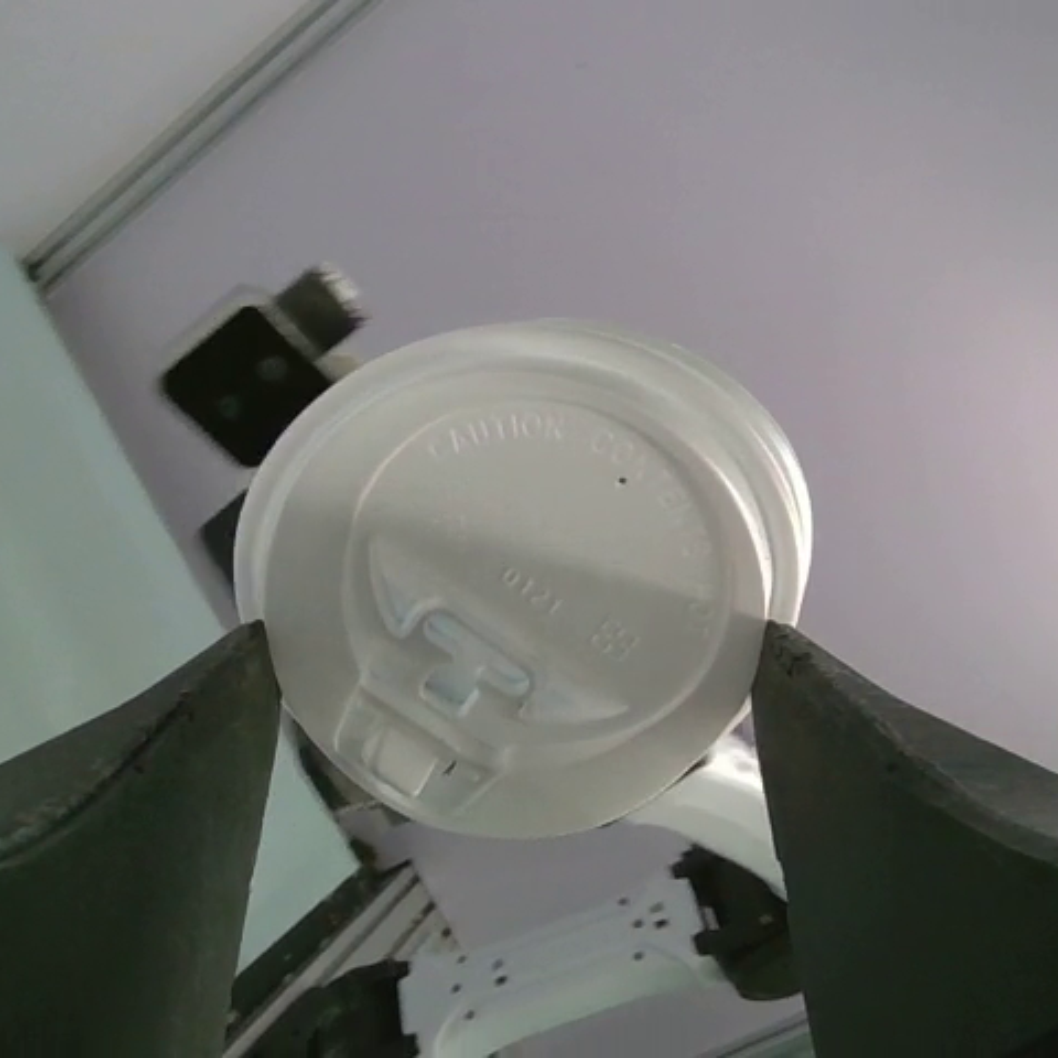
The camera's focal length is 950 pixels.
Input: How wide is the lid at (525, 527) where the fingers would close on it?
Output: The lid at (525, 527): about 8.5 cm.
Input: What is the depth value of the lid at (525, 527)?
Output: It's 14.2 cm away.
